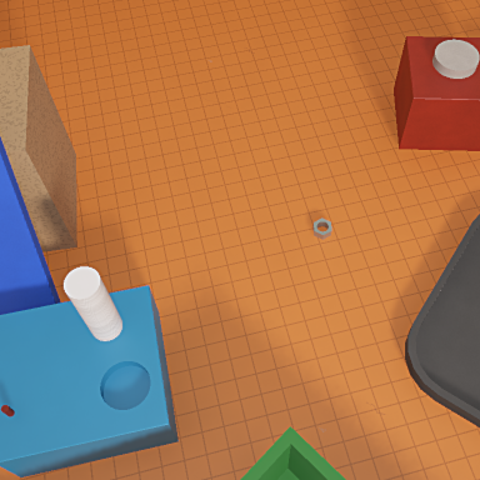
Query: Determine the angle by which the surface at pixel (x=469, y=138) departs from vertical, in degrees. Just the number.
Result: 0
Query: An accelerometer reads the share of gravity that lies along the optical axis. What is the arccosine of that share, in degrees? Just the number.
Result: 31
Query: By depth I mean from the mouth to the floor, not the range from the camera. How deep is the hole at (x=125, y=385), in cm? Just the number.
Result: 0.8
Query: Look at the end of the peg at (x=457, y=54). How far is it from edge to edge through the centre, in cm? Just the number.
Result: 3.3
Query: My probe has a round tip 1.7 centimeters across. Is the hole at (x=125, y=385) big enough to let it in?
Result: Yes.
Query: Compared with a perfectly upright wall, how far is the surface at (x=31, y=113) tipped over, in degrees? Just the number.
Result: 2
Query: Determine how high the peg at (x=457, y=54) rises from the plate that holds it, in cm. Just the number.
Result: 0.8
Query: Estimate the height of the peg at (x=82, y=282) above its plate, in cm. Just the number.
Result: 5.9
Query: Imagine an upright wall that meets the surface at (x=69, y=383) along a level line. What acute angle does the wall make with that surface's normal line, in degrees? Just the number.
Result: 0
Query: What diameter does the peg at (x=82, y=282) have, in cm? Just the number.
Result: 1.9
